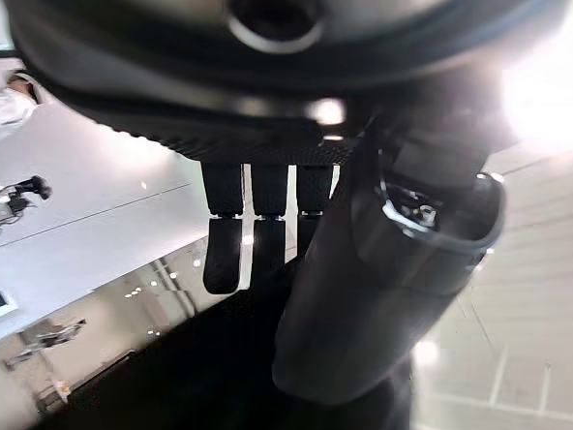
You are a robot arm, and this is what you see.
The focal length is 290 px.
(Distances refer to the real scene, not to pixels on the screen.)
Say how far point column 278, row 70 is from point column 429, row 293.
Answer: 56 mm
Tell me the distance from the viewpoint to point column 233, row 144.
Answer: 79 mm
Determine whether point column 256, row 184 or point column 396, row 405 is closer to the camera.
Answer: point column 396, row 405
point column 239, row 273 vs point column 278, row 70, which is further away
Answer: point column 239, row 273
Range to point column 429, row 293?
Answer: 63 mm
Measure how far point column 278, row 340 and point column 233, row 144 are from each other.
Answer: 61 mm
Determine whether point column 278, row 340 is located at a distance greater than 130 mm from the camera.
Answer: no
